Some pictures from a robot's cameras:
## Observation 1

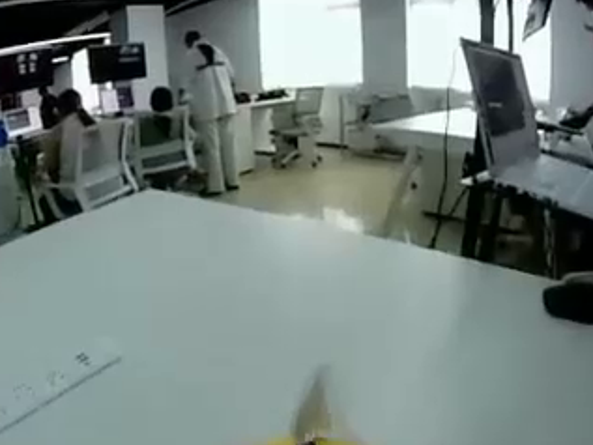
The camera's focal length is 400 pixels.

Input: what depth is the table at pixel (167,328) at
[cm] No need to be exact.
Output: 45
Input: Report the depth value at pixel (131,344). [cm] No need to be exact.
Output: 42
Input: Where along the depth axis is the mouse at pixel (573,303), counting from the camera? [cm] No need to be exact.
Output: 42
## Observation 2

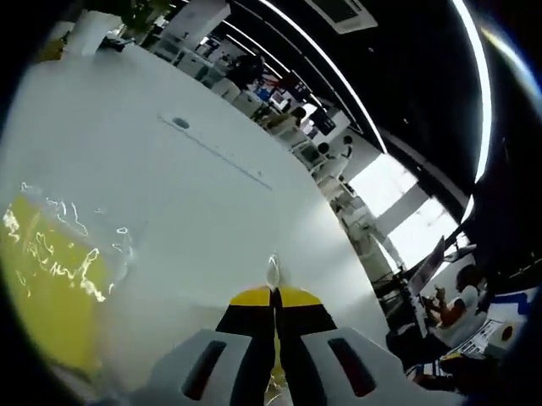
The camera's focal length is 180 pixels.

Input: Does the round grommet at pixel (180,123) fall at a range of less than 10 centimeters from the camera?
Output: no
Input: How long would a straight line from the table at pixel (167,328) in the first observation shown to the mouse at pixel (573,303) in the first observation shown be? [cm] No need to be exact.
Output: 52
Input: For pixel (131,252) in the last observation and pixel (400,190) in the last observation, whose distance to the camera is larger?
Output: pixel (400,190) in the last observation
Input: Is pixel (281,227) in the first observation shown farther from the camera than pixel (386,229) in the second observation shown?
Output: no
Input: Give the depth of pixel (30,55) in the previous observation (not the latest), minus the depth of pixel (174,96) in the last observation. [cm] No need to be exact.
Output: 214
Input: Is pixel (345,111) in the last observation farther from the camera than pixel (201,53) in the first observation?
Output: yes
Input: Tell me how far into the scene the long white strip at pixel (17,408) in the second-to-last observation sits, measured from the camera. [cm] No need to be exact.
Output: 31
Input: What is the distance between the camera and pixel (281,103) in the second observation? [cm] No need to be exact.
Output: 301
